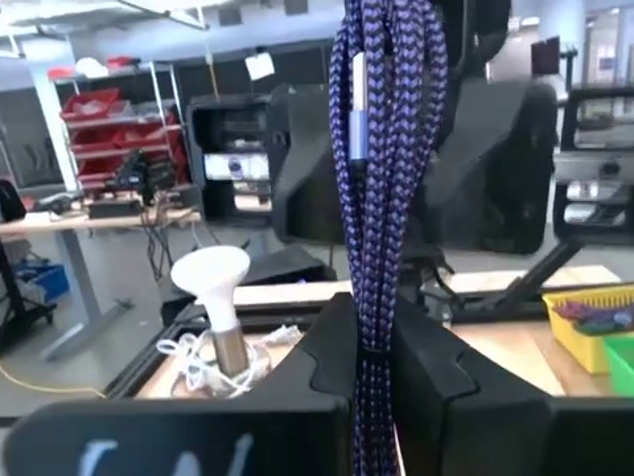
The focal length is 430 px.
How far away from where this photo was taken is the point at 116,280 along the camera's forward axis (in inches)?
138.73

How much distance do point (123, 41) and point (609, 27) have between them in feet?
15.090

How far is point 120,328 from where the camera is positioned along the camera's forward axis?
274.4cm

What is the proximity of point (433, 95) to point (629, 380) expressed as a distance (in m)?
0.460

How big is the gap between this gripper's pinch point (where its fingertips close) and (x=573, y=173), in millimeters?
105

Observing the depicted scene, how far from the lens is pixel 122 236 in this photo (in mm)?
4759

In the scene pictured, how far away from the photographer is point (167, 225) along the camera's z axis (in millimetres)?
1948

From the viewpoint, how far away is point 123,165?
85.43 inches

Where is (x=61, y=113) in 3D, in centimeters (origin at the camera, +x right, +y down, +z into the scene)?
(-269.9, -131.9, 459.6)

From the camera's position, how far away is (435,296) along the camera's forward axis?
653 millimetres

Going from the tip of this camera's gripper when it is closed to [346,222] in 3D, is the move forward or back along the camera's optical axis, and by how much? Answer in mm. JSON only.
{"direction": "back", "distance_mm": 17}

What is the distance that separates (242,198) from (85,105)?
205.33 inches

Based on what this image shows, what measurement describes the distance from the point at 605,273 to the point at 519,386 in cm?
80.9

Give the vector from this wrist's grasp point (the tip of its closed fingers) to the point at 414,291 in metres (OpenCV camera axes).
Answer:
(0.131, 0.060, 0.524)

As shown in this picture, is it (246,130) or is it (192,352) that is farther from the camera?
(192,352)

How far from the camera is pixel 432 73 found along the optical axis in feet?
0.275

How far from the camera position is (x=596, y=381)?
1.550 ft

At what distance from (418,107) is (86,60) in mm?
5495

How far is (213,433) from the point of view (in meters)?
0.035

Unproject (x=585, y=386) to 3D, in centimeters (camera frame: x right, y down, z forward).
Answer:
(30.3, 16.7, 46.6)

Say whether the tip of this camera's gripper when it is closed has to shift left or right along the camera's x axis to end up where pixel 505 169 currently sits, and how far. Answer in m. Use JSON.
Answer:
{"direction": "right", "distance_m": 0.049}

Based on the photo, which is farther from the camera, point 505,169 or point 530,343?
point 530,343

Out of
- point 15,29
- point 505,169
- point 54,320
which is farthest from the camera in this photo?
point 15,29

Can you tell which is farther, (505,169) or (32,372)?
(32,372)

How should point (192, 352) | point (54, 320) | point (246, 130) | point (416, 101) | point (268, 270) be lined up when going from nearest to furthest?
point (416, 101)
point (246, 130)
point (192, 352)
point (268, 270)
point (54, 320)

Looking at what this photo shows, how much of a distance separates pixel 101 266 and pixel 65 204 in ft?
5.527

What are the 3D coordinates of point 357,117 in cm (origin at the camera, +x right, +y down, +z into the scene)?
(0.8, -2.4, 8.5)
